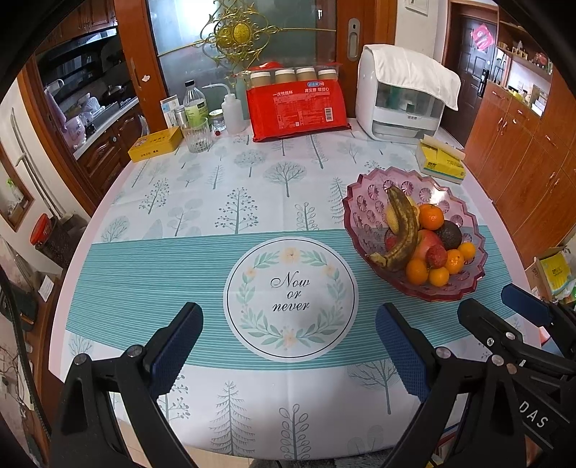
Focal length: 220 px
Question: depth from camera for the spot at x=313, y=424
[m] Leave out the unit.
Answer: 0.213

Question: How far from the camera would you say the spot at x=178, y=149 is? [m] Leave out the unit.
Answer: 0.596

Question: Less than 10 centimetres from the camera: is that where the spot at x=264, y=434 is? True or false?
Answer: false

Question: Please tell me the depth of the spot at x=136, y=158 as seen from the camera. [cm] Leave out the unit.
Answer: 58.1

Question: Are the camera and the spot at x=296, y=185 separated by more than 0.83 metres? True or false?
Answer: false

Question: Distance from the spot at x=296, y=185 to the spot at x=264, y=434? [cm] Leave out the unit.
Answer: 44.8

